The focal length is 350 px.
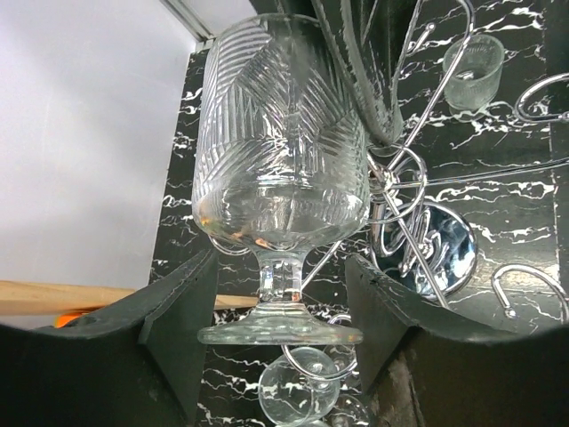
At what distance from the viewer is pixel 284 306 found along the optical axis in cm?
11.3

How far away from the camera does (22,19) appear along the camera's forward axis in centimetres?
52.3

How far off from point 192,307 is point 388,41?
0.412ft

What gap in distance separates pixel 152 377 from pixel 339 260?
0.503m

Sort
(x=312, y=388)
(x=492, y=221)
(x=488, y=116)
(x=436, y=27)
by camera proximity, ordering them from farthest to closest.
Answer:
1. (x=436, y=27)
2. (x=488, y=116)
3. (x=492, y=221)
4. (x=312, y=388)

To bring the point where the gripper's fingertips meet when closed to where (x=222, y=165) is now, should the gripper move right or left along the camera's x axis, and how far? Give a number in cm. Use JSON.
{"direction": "left", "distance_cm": 2.0}

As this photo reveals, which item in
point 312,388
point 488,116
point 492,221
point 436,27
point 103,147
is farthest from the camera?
point 103,147

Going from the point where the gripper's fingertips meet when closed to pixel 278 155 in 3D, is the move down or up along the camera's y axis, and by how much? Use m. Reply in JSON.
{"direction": "up", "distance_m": 0.040}

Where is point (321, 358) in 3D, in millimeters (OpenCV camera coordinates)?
(41, 164, 401)

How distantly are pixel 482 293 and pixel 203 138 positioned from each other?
46.1cm

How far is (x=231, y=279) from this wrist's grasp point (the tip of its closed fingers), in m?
0.513

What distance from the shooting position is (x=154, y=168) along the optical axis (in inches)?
29.61

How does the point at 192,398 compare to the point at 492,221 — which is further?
the point at 492,221

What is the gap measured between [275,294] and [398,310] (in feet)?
0.143

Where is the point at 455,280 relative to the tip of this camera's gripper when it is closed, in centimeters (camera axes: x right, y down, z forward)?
(23.2, 6.7, 31.8)

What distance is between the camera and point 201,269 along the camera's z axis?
117 millimetres

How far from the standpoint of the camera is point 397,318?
0.261 ft

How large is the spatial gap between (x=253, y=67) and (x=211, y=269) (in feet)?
0.248

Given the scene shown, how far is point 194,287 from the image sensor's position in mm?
104

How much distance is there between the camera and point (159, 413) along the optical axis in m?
0.079

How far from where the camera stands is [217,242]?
0.678 meters

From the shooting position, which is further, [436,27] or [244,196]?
[436,27]

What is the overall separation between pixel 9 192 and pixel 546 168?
76.1 centimetres

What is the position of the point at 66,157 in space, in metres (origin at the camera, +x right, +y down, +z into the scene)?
(-0.371, -0.101, 0.580)

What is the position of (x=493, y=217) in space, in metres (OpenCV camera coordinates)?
(0.289, 0.001, 0.477)

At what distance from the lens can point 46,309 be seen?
30.9 cm

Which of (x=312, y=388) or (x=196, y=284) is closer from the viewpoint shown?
(x=196, y=284)
